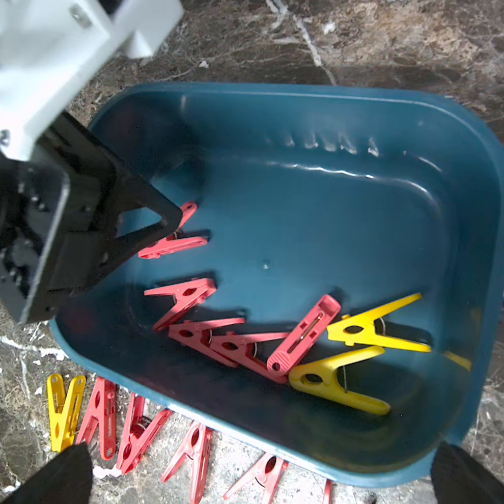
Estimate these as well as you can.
To make more packing room between the gripper and the yellow clothespin near (364, 336), which direction should the yellow clothespin near (364, 336) be pushed, as seen from the camera, right or left?
right
If a push sent the red clothespin near (269, 468) sliding toward the yellow peg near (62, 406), which direction would it head from the camera's viewpoint, right or left?
left
Suppose the picture is spun 180°: on which side of the yellow clothespin near (364, 336) does the red clothespin near (269, 468) land, left or right?
right
If a right-to-left scan line sweeps across the photo, does it pass the gripper before or after the yellow peg?
before
